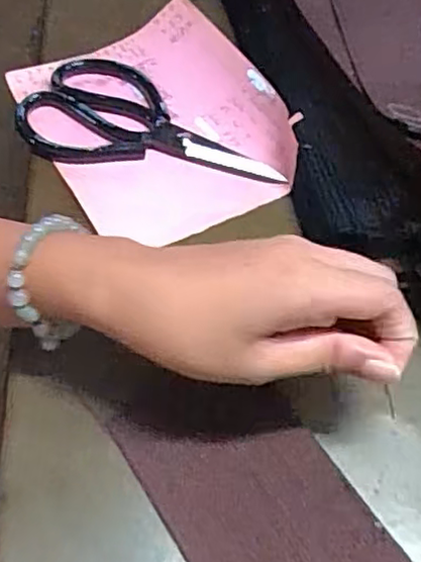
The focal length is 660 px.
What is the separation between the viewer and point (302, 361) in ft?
0.920

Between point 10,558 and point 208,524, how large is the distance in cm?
8.9

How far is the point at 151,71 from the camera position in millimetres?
497

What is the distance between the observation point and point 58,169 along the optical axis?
1.406ft

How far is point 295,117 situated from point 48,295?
0.650ft

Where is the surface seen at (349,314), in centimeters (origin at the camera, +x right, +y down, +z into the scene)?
(5.5, 1.2, 27.4)

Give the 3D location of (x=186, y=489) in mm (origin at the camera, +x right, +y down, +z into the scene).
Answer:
(-12, 95, 317)

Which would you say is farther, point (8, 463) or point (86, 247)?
point (8, 463)

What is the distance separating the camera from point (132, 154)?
43.0 centimetres

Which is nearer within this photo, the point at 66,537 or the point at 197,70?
the point at 66,537

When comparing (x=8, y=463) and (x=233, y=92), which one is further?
(x=233, y=92)

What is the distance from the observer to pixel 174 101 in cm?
46.6

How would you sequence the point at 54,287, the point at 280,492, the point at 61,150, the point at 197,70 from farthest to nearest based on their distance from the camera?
1. the point at 197,70
2. the point at 61,150
3. the point at 280,492
4. the point at 54,287

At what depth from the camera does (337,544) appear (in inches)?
11.91

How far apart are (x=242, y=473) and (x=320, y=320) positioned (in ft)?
0.299

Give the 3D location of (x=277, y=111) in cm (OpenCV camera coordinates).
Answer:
(4.3, -11.2, 42.5)

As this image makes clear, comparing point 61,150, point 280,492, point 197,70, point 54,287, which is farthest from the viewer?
point 197,70

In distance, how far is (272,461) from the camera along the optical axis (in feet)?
1.049

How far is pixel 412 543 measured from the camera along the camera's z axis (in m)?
0.306

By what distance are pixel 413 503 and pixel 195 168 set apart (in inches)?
9.07

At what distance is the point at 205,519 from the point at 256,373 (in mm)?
80

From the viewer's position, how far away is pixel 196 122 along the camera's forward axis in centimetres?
45.7

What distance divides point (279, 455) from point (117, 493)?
7.7cm
